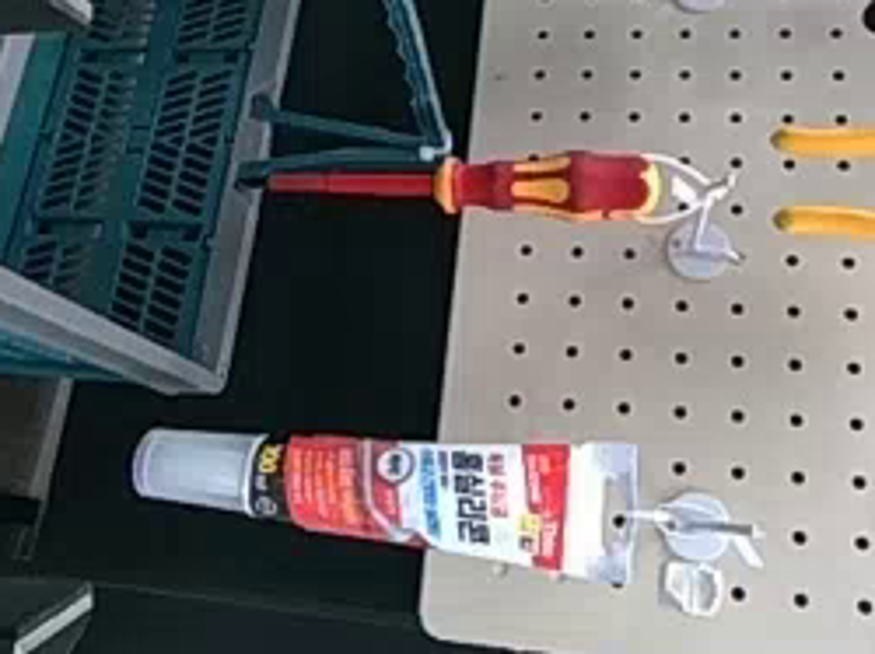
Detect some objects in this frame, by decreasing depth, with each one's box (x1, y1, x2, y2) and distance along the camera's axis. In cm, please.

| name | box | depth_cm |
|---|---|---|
| white plastic hook | [640, 154, 742, 280] | 41.6 |
| white plastic hook | [626, 493, 763, 570] | 37.2 |
| red screwdriver | [266, 150, 662, 220] | 33.8 |
| silicone sealant tube | [133, 430, 637, 584] | 29.8 |

